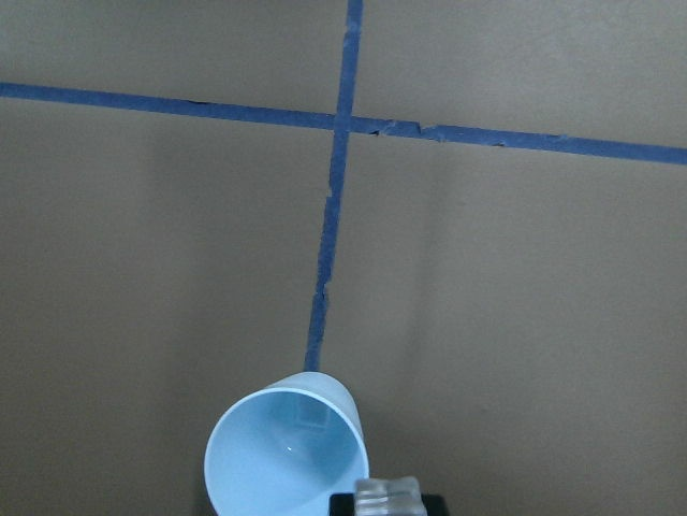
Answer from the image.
Let me know the depth of the spot at pixel column 253, row 339.
=> 316 millimeters
How far is the spot at pixel column 519, row 378 from me, looking through this camera?
=> 300 millimeters
Report the depth value at the spot at pixel column 227, row 185.
=> 319 millimeters
what depth is the spot at pixel column 647, row 358 at
=> 293 millimeters
